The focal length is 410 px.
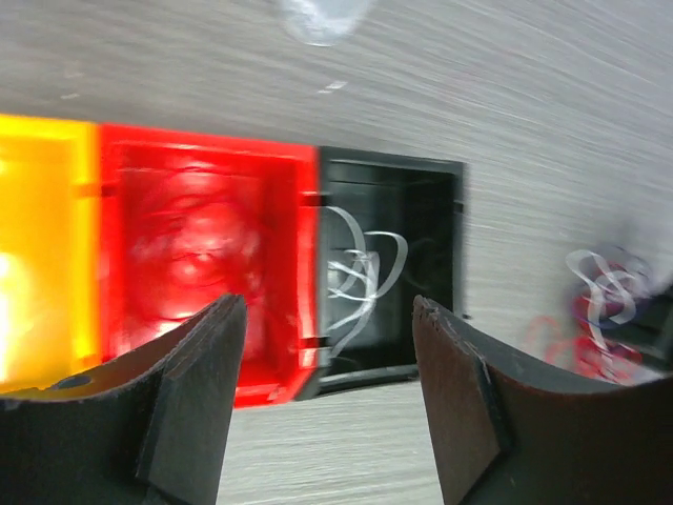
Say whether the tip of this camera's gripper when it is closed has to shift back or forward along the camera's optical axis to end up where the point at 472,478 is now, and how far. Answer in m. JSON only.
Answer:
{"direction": "back", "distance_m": 0.063}

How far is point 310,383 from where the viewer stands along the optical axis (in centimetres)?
27.9

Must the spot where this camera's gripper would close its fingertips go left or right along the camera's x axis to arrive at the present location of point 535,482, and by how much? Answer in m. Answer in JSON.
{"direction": "right", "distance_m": 0.035}

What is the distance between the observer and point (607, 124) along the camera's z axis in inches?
19.18

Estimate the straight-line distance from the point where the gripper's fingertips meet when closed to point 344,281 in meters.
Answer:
0.197

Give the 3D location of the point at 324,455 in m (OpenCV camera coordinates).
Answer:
(-0.011, 0.171, 0.350)

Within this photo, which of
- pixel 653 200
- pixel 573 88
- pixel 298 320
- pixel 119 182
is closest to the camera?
pixel 119 182

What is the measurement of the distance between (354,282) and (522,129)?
250mm

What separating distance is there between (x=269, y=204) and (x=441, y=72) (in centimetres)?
21.4

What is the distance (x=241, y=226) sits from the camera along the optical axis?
1.028ft

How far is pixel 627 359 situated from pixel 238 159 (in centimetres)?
47.7

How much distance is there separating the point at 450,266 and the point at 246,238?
0.156 metres

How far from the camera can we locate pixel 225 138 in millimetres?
233

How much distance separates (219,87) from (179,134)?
4.02 inches

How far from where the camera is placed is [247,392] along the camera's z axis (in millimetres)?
277

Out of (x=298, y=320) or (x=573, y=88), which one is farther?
(x=573, y=88)

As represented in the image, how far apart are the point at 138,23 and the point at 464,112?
28.7cm

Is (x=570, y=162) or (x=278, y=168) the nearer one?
(x=278, y=168)

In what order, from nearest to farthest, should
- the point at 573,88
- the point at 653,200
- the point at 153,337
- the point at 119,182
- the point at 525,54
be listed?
the point at 119,182 < the point at 153,337 < the point at 525,54 < the point at 573,88 < the point at 653,200

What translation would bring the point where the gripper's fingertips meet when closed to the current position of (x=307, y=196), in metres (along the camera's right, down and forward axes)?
(-0.015, -0.054, 0.105)

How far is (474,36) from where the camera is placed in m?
0.402

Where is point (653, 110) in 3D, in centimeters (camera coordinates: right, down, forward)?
(40.5, -18.4, 52.4)

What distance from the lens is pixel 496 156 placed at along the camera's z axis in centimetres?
41.8

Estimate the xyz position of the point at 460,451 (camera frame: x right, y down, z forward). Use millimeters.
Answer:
(28, 45, 94)

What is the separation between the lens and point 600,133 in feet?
1.585

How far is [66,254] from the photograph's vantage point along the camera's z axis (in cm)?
26.8

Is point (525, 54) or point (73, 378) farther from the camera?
point (525, 54)
